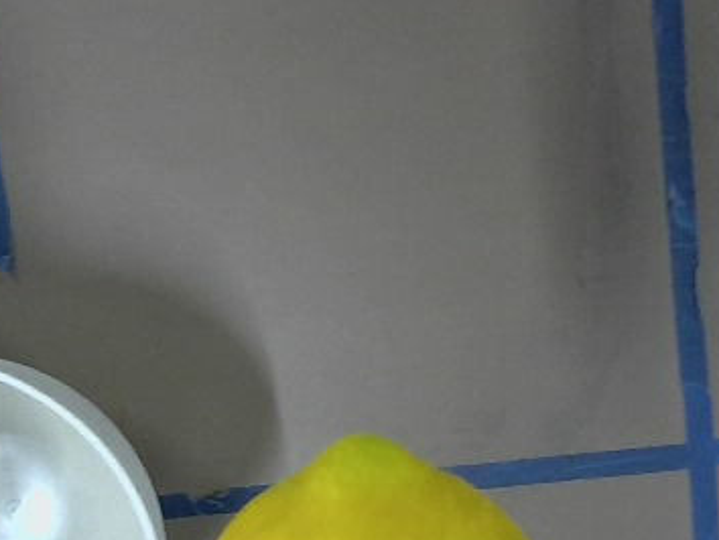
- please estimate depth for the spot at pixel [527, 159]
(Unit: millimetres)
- 337 mm
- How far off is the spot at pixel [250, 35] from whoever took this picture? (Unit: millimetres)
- 333 mm
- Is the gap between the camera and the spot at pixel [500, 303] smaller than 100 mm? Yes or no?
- No
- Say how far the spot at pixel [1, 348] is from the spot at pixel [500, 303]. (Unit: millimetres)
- 188 mm
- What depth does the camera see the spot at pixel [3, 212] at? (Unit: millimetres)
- 343 mm
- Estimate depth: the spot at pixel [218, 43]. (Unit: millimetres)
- 334 mm
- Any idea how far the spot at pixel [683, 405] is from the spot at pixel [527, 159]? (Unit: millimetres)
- 105 mm
